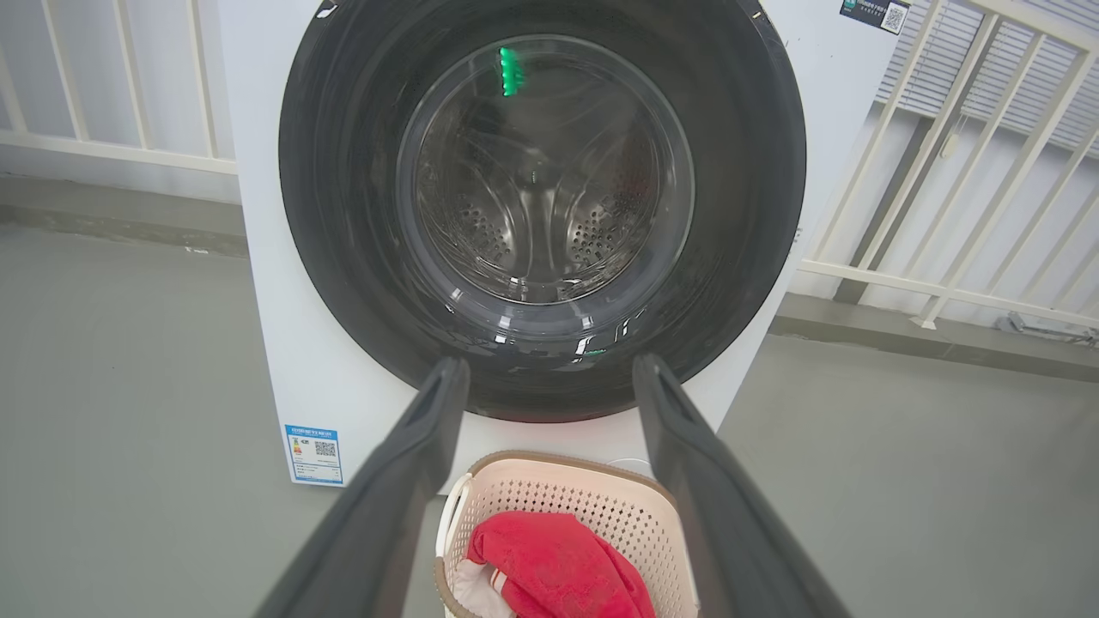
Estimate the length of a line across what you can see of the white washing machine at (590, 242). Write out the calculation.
True span ≈ 55.6 cm
Endpoints: (249, 242), (798, 242)
Span in pixels = 798 - 249 = 549 px
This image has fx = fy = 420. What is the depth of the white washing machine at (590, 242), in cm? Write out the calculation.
Distance from the camera = focal length * true span / span in pixels = 420 * 55.6 / 549 = 42.5 cm
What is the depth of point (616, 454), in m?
0.576
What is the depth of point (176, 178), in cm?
113.9
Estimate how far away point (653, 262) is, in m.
0.474
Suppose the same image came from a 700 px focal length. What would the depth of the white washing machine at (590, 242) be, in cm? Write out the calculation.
Distance from the camera = focal length * true span / span in pixels = 700 * 55.6 / 549 = 70.9 cm
